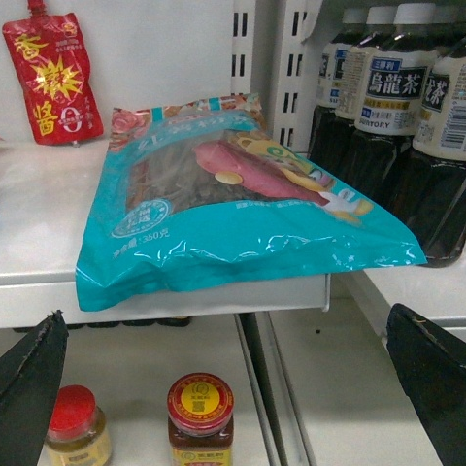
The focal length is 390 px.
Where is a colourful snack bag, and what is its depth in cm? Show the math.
Position in the image: (46, 43)
Edge pixels: (19, 81), (89, 60)
Size in the image = √((89 − 19)² + (81 − 60)²) = 73 px
Actual size ≈ 9.2 cm
Depth = focal length × actual size ÷ size in the image = 390 × 9.2 ÷ 73 = 49.2 cm
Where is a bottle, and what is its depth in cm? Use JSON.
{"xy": [443, 183], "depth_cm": 31.4}
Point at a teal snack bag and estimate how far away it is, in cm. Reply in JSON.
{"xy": [205, 204], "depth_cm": 25.5}
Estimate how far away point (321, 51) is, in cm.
50.7
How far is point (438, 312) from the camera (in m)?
0.301
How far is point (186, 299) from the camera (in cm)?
24.7
